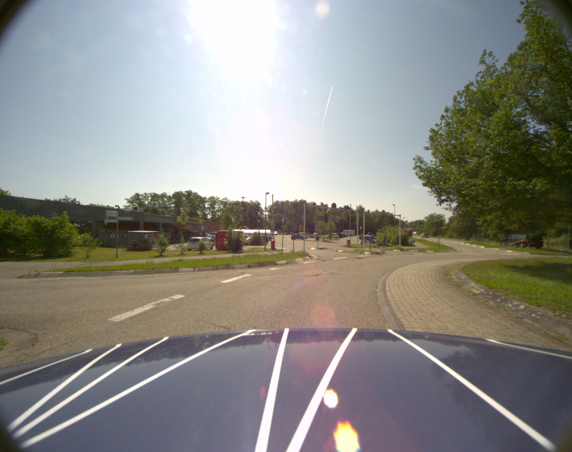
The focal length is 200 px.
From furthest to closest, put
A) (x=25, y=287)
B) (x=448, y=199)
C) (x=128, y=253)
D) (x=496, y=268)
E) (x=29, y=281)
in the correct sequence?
(x=128, y=253), (x=448, y=199), (x=496, y=268), (x=29, y=281), (x=25, y=287)

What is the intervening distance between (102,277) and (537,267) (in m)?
18.9

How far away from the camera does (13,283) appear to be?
277 inches

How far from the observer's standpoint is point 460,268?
9.73m

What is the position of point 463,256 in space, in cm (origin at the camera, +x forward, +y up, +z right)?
(1721, -238, 1511)

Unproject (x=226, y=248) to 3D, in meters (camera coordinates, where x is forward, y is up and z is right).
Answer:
(22.20, -2.27, -6.72)

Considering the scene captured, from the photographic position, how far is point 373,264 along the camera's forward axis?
11.5 m

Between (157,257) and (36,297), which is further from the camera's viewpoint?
(157,257)

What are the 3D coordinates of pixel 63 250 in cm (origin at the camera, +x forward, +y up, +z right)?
(1428, -155, -1590)

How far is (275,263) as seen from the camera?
10819mm

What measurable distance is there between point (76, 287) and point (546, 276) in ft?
52.4

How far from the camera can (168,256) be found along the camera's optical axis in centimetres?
1582

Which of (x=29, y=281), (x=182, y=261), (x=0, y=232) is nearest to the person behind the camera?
(x=29, y=281)

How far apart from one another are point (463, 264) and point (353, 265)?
6.13m

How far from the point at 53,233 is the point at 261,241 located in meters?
23.9

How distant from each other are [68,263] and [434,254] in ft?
90.9

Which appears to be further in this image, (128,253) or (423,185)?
(128,253)

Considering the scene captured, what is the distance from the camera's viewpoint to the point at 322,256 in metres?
15.7

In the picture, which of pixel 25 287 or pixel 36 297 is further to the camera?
pixel 25 287

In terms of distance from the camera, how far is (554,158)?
5.73 metres

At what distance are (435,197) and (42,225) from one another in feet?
80.0

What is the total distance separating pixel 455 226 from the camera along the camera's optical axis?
54784 millimetres

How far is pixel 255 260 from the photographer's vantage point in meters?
12.0
